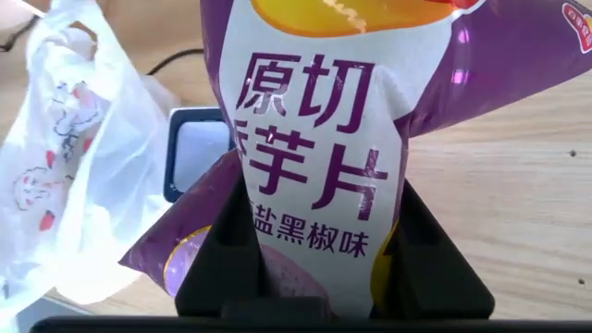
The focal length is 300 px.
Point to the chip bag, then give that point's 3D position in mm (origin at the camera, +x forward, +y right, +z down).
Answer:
[314,158], at (71, 5, -2)

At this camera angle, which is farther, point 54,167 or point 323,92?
point 54,167

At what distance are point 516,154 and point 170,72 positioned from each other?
0.39 m

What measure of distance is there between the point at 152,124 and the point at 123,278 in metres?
0.17

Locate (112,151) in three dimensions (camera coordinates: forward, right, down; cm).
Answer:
(27.3, -16.4, -1.4)

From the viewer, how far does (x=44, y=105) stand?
0.41 m

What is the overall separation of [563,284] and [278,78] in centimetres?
24.1

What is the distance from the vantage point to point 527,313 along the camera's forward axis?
201mm

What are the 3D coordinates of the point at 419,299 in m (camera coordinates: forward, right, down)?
(0.066, 0.028, 0.030)

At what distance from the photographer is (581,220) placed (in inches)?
7.82

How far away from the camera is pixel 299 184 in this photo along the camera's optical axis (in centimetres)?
7.3

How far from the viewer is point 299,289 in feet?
0.25

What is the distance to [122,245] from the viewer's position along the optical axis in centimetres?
28.4

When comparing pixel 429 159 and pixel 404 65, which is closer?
pixel 404 65

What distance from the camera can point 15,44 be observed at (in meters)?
0.71

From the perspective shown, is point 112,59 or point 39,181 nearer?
point 112,59

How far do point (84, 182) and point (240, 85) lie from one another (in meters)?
0.26

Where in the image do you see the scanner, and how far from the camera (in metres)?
(193, 162), 0.275 metres

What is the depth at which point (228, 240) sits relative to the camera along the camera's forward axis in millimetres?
85
